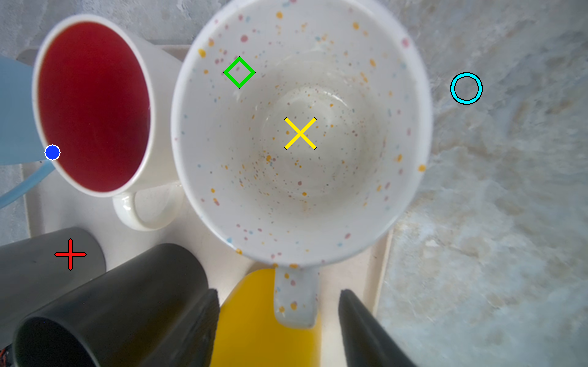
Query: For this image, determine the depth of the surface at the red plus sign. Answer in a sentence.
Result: Along the camera's viewing axis, the surface at the red plus sign is 21.0 cm out.
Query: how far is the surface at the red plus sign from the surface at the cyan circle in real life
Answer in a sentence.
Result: The 3D distance between the surface at the cyan circle and the surface at the red plus sign comes to 36.6 cm.
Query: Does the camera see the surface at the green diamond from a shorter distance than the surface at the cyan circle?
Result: yes
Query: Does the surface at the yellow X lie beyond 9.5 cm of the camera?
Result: yes
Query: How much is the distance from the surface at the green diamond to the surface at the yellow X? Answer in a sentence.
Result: The distance of the surface at the green diamond from the surface at the yellow X is about 7.6 cm.
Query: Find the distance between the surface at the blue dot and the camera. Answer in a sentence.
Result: From where the picture was taken, the surface at the blue dot is about 11.9 cm away.
